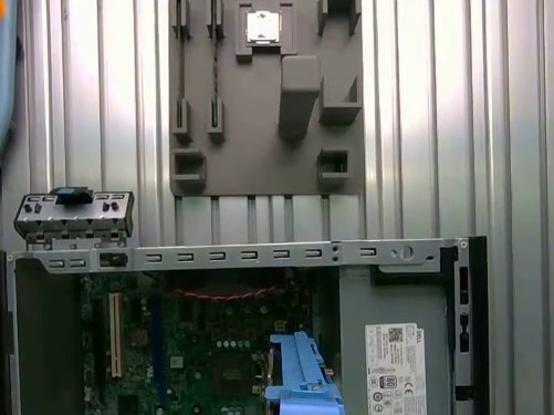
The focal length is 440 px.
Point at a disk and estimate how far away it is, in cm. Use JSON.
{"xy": [300, 405], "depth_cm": 12.9}
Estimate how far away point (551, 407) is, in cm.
47.7
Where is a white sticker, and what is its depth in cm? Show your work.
Pixel: (395, 372)
Endpoints: (366, 378), (424, 376)
Size in the image = √((424 − 366)² + (378 − 376)²) = 58 px
Physical size ≈ 4.3 cm
Depth = focal length × physical size / size in the image = 440 × 4.3 / 58 = 32.6 cm
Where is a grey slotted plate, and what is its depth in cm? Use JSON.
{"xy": [262, 106], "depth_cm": 46.5}
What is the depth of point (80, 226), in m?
0.35
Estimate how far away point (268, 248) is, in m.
0.30
